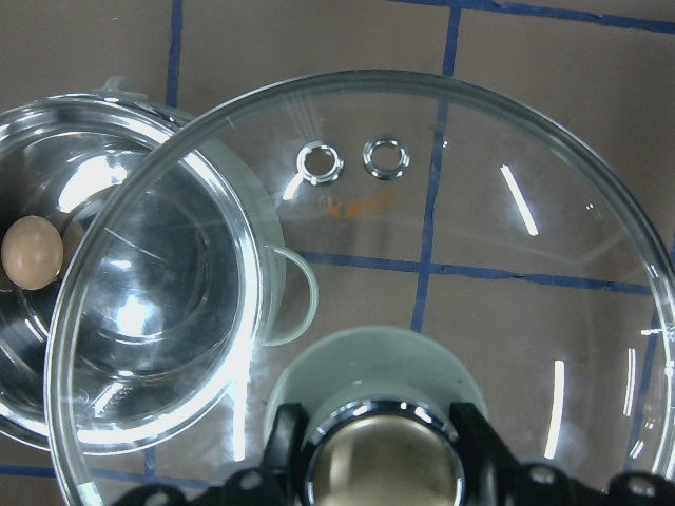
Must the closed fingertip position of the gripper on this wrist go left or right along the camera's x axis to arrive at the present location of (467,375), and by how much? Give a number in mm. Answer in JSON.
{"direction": "right", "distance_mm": 28}

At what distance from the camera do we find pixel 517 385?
47.5 cm

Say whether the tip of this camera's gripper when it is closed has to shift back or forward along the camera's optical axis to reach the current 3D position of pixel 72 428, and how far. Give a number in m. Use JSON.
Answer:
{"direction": "forward", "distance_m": 0.023}

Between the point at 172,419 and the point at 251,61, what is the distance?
0.30m

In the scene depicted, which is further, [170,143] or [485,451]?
[170,143]

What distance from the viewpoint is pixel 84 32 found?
1.399 ft

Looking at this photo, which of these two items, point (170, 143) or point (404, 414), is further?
point (170, 143)

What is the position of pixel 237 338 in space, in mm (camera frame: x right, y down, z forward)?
(-73, 61, 333)

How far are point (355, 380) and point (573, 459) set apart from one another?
433mm

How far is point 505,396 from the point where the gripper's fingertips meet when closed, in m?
0.36

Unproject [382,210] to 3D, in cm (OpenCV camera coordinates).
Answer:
(3.5, -3.6, 44.6)

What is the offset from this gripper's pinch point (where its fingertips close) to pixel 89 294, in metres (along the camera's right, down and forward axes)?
(-0.105, -0.043, 0.021)

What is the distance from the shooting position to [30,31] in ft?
1.39

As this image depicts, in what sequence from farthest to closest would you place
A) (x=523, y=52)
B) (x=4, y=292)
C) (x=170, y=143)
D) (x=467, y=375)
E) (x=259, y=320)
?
(x=523, y=52) → (x=4, y=292) → (x=259, y=320) → (x=170, y=143) → (x=467, y=375)

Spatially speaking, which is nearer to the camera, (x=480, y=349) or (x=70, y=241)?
(x=70, y=241)

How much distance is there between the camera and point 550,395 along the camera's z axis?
47.7 cm

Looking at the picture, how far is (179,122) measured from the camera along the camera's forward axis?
1.090 ft

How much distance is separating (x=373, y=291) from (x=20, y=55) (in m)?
0.38

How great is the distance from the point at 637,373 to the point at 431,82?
40.7 centimetres

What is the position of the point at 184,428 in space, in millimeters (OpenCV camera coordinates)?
(-111, 124, 338)

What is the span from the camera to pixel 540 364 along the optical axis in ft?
1.55

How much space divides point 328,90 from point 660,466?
0.19 metres

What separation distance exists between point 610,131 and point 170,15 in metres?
0.41

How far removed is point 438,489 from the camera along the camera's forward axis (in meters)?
0.12

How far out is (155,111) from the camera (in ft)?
1.07

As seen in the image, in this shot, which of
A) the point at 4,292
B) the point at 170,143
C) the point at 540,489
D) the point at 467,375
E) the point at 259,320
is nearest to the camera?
the point at 540,489

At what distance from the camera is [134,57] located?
1.410 ft
